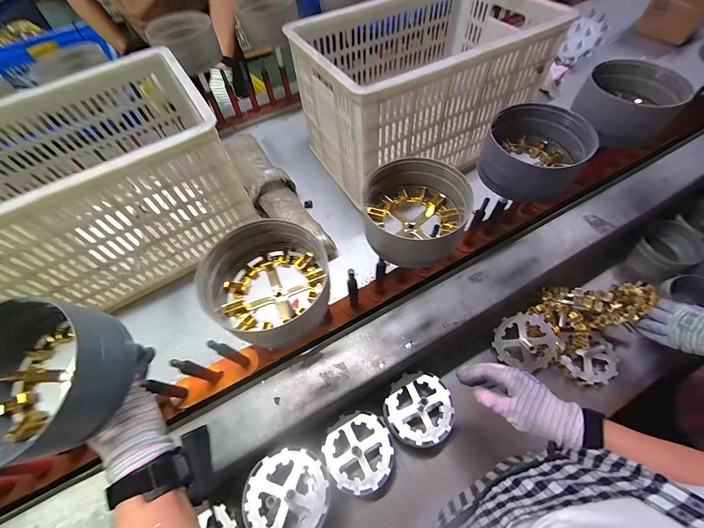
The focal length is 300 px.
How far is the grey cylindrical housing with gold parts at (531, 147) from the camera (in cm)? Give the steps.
Edge pixels: (481, 148), (599, 148)
Real span ≈ 17.5 cm
Span in the image = 599 − 481 = 118 px
Distance = focal length × real span / span in the image = 300 × 17.5 / 118 = 44.5 cm
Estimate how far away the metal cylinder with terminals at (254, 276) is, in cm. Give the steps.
Edge pixels: (194, 283), (330, 283)
Real span ≈ 16.1 cm
Span in the image = 330 − 194 = 136 px
Distance = focal length × real span / span in the image = 300 × 16.1 / 136 = 35.5 cm
